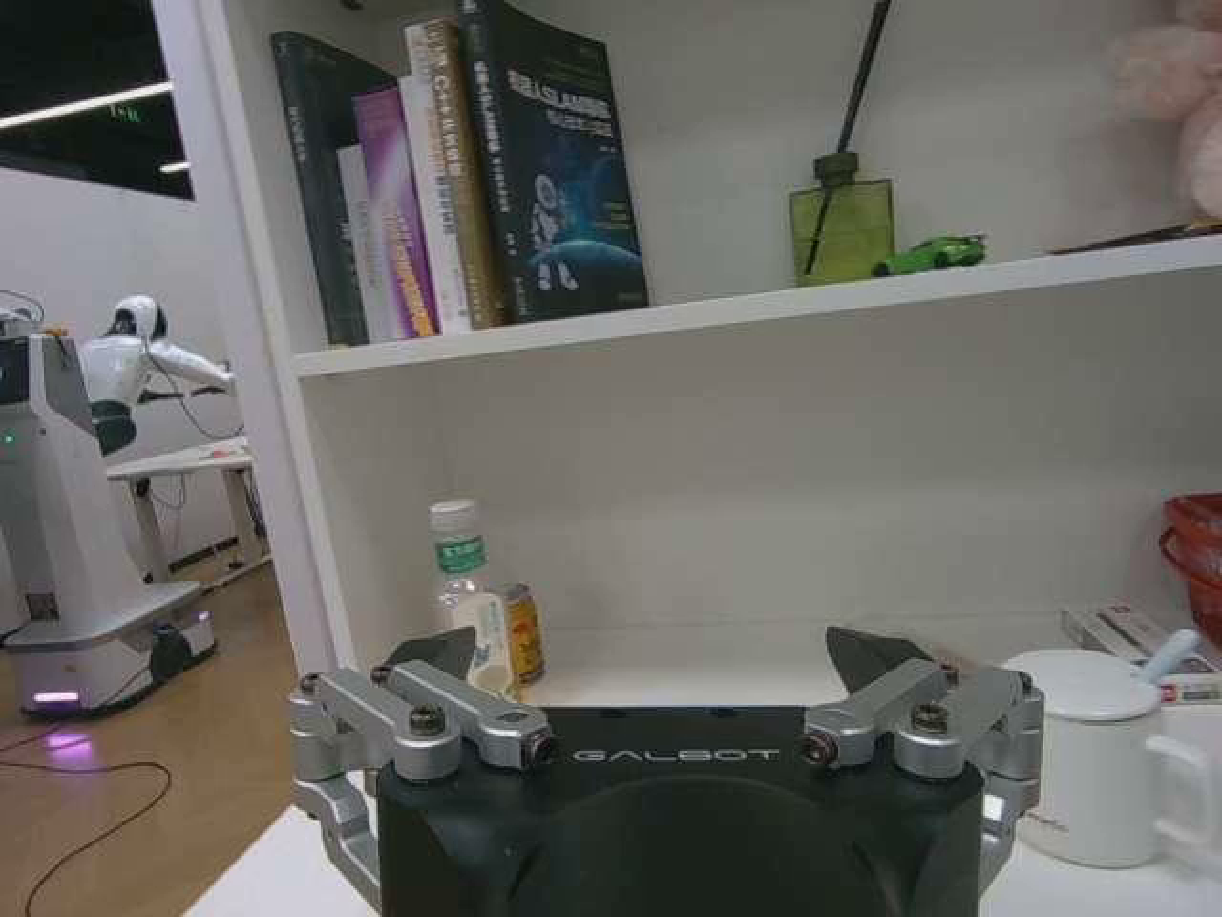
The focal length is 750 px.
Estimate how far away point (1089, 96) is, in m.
0.649
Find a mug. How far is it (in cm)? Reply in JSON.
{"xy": [1106, 759], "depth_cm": 40.8}
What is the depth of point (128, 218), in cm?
434.4
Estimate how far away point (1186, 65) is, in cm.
55.2
